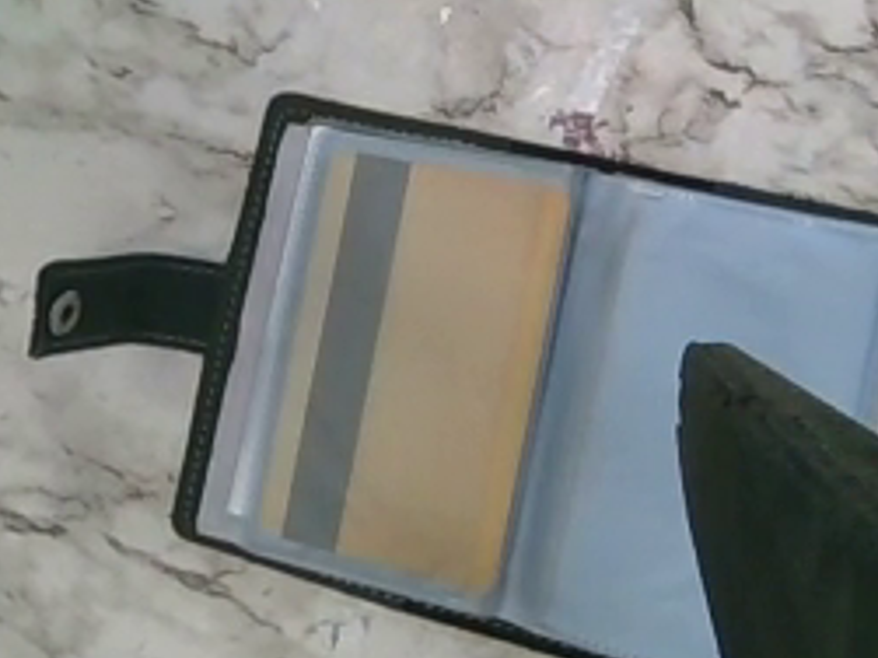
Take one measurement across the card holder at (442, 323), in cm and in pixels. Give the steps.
Real size ≈ 10.0 cm
Edges: (450, 619), (548, 150)
Size in the image = √((548 - 450)² + (619 - 150)²) = 479 px
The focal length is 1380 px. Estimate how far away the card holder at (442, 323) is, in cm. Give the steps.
Distance from the camera = focal length × real size / size in the image = 1380 × 10.0 / 479 = 28.8 cm
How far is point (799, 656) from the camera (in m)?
0.109
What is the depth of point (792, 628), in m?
0.111
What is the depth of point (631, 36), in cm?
29.5
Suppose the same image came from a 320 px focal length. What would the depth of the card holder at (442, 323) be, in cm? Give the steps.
Distance from the camera = focal length × real size / size in the image = 320 × 10.0 / 479 = 6.7 cm
